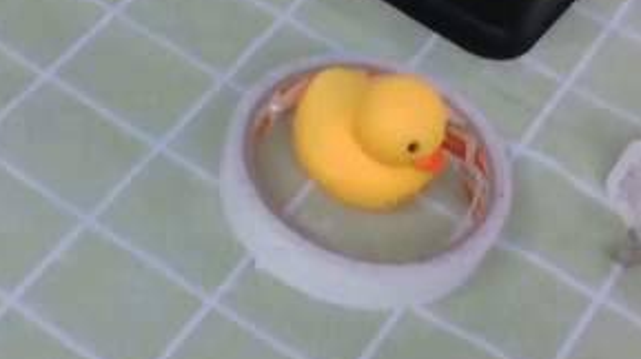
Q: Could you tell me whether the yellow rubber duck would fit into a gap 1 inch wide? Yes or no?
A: No.
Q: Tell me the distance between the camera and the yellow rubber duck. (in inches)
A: 15.4
